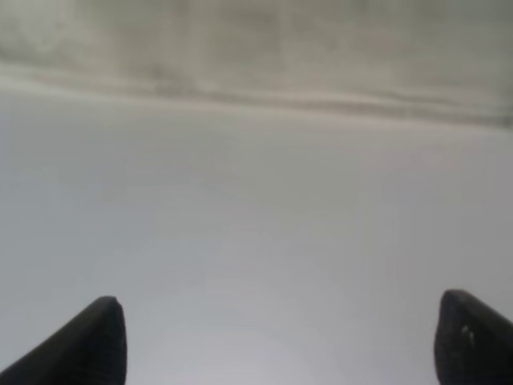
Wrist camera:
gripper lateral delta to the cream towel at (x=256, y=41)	Left 0.4 centimetres.
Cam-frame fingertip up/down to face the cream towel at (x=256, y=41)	Up.
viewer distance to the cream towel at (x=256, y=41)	15.7 centimetres.
